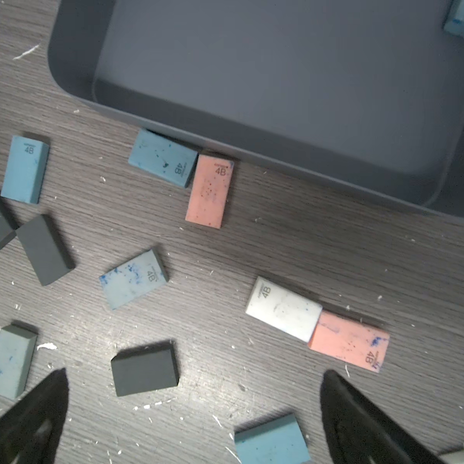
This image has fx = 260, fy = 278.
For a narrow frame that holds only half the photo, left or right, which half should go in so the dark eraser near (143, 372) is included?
Left.
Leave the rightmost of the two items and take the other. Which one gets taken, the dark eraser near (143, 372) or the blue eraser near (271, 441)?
The dark eraser.
